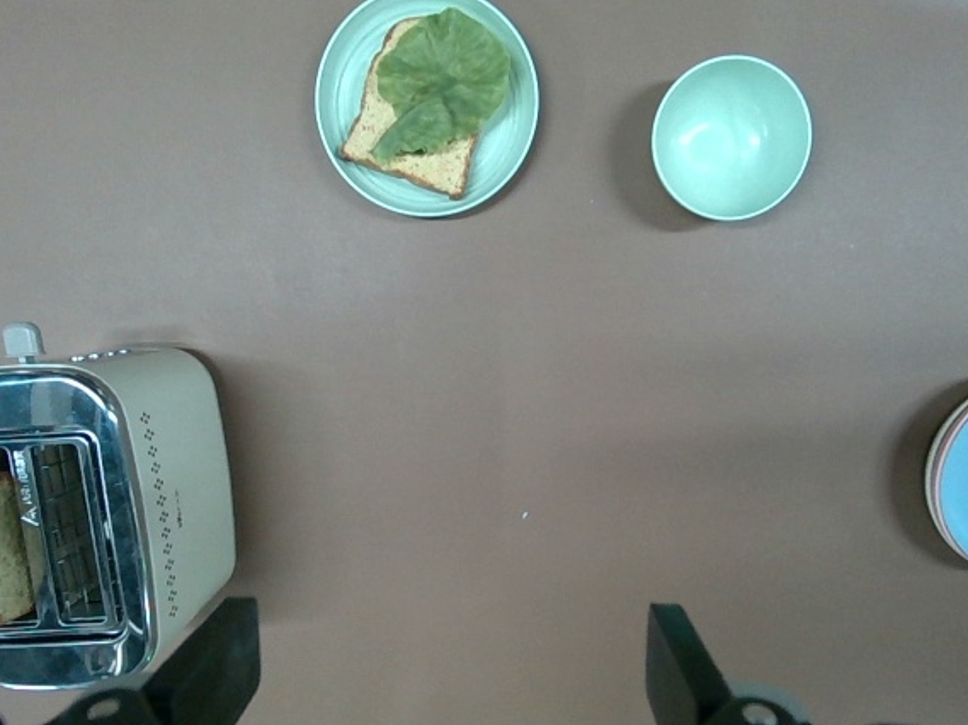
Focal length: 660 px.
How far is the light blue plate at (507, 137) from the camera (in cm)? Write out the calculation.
Real span ~ 20.0 cm
Edge pixels: (315, 100), (538, 100)
Span in pixels = 538 - 315 = 223 px
Depth = focal length * real span / span in pixels = 660 * 20.0 / 223 = 59.2 cm
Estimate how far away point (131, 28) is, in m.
0.600
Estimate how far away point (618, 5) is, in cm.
59.2
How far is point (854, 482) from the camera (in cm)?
65.0
